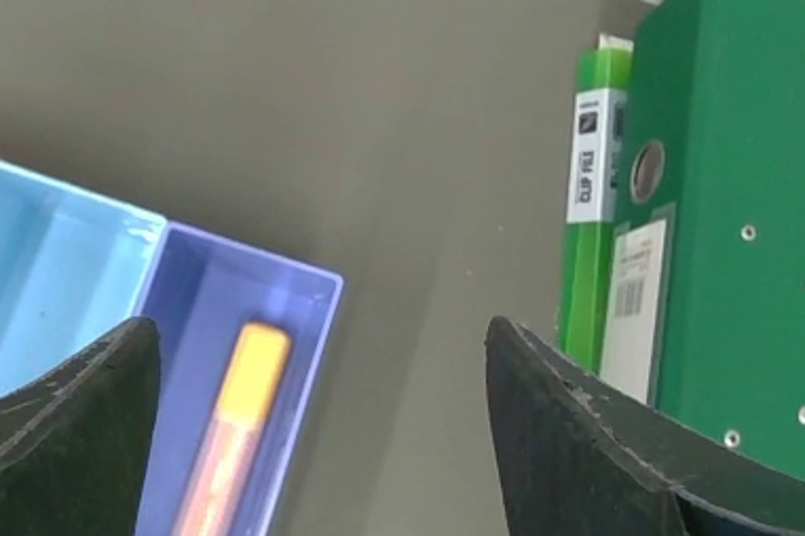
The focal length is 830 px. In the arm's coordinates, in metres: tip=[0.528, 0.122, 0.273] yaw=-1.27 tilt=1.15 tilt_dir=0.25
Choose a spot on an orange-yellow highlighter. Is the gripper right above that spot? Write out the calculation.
Orange-yellow highlighter: at (250, 383)
Where the gripper would land: (276, 409)
Offset right in the picture ≈ -0.012 m
Offset up in the picture ≈ 0.011 m
Picture right, in the arm's axes = (cos(yaw), sin(yaw)) = (cos(-1.27), sin(-1.27)) = (0.296, -0.955)
Picture up, in the arm's axes = (-sin(yaw), cos(yaw)) = (0.955, 0.296)
Move = offset right × picture right + offset up × picture up = -0.012 × (0.296, -0.955) + 0.011 × (0.955, 0.296) = (0.007, 0.015) m
Goal = tip + move = (0.528, 0.122) + (0.007, 0.015) = (0.535, 0.137) m
Length of the move = √(0.007² + 0.015²) = 0.017 m
Lined up (within 0.02 m)? 0.017 < 0.02, so yes
